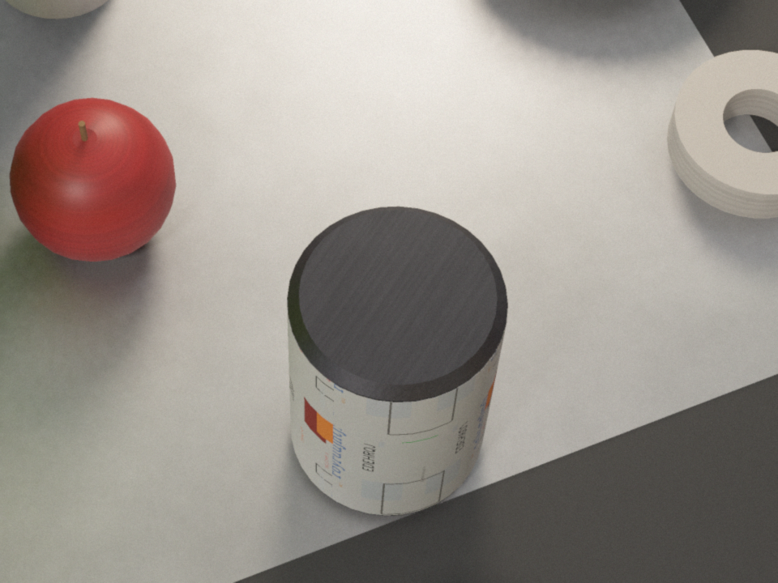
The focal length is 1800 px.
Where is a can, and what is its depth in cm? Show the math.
Position in the image: (392, 357)
Edge pixels: (288, 361), (498, 361)
Size in the image = 498 − 288 = 210 px
Physical size ≈ 7.1 cm
Depth = focal length × physical size ÷ size in the image = 1800 × 7.1 ÷ 210 = 60.9 cm
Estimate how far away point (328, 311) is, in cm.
59.3
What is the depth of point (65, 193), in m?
0.678
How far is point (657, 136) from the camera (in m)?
0.763
